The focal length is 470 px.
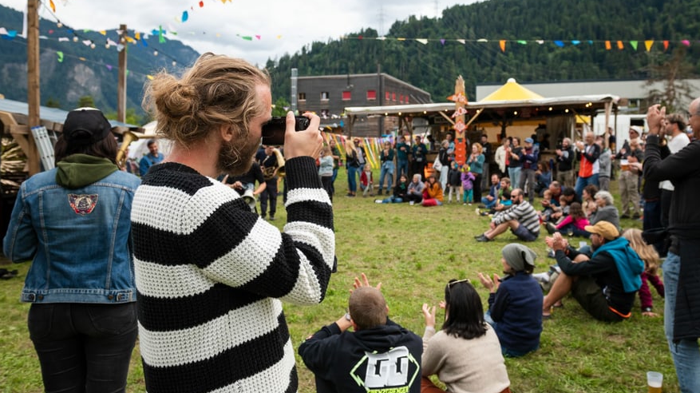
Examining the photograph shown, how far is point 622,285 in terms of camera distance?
4.58 metres

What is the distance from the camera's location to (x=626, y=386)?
3.56m

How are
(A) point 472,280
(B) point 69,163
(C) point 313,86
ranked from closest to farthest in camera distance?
(B) point 69,163, (A) point 472,280, (C) point 313,86

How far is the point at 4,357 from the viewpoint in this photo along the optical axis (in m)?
4.16

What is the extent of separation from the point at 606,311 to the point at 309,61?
254 feet

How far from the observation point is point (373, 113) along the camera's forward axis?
17.5m

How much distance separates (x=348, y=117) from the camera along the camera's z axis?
1824cm

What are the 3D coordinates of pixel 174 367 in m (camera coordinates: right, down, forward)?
(-0.42, 0.41, 1.15)

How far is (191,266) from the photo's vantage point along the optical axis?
3.58ft

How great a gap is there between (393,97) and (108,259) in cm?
5637

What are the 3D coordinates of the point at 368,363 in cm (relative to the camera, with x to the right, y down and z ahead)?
(9, 83, 237)

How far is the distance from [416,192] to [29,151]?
31.3 ft

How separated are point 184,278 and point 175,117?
39cm

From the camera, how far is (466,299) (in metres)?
2.95

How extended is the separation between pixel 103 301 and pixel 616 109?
18.1 meters

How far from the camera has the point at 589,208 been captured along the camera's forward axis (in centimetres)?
815

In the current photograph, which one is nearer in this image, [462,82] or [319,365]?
[319,365]

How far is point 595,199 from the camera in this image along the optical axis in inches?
278

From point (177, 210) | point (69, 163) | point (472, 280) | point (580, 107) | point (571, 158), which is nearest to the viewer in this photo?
point (177, 210)

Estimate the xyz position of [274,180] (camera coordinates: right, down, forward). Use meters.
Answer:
(-1.72, -0.36, 10.93)

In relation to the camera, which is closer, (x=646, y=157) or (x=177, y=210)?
(x=177, y=210)

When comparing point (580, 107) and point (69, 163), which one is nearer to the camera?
point (69, 163)

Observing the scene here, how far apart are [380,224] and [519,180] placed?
490 centimetres
